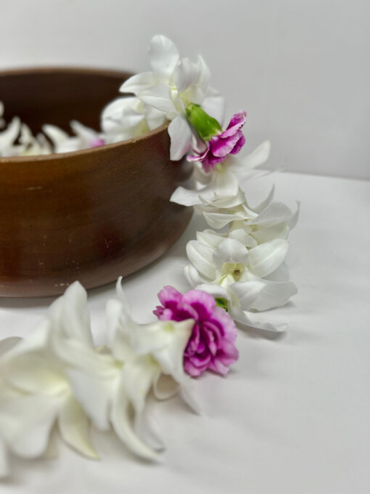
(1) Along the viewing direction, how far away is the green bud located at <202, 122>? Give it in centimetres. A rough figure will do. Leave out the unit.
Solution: 52
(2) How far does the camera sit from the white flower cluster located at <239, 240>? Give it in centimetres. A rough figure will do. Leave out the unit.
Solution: 51
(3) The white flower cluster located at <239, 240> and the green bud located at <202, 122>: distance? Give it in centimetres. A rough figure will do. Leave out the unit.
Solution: 7
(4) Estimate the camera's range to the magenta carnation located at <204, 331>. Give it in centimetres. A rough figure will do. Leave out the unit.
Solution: 45
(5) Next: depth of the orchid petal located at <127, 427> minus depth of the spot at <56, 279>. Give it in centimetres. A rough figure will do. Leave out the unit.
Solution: -7
